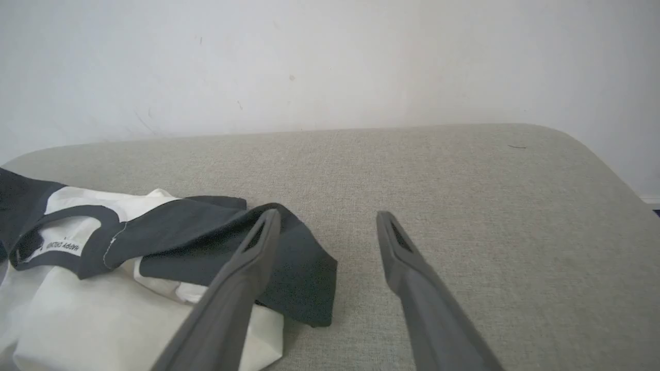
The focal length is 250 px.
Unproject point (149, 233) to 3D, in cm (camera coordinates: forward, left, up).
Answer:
(19.0, 13.4, -3.6)

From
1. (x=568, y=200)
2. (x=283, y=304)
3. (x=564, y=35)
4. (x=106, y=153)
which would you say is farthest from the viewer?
(x=106, y=153)

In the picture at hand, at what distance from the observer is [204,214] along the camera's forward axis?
201 millimetres

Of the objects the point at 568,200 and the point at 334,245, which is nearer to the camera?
the point at 334,245

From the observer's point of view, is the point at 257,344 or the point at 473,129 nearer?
the point at 257,344

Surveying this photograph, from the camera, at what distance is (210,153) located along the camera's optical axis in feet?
1.24

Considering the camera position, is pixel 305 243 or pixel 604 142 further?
pixel 604 142

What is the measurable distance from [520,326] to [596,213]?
0.16 meters

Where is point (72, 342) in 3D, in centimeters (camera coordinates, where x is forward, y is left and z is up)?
(14.3, 15.2, -9.4)

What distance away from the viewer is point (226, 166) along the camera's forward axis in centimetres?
34.3

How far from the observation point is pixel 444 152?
324 millimetres

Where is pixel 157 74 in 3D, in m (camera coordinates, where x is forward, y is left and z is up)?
(0.505, 0.343, 0.224)

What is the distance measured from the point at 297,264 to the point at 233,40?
0.44 metres

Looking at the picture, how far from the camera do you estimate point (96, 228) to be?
213mm

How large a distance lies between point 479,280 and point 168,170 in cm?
38.3

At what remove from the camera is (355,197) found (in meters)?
0.27

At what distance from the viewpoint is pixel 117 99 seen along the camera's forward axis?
0.56 meters

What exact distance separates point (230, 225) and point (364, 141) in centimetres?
23.8

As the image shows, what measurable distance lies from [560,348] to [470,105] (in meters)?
0.42

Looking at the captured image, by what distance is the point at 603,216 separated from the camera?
23.3 centimetres

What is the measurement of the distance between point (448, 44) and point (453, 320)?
45.6 cm

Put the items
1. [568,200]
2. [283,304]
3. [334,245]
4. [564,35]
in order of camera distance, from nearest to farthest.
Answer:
[283,304] → [334,245] → [568,200] → [564,35]

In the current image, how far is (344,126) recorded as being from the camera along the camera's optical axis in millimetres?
532
